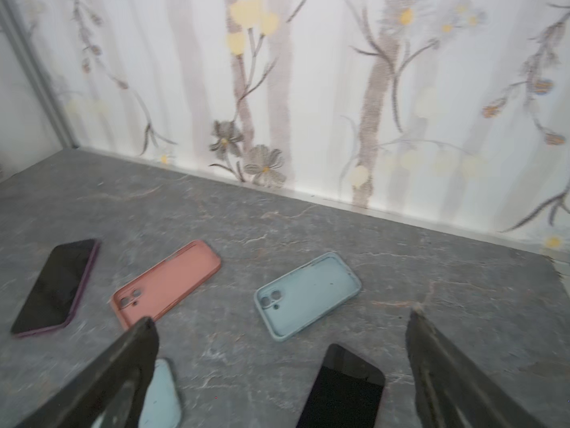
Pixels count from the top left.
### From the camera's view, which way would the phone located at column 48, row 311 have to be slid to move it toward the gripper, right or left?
right

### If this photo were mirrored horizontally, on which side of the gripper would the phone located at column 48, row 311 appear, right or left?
right

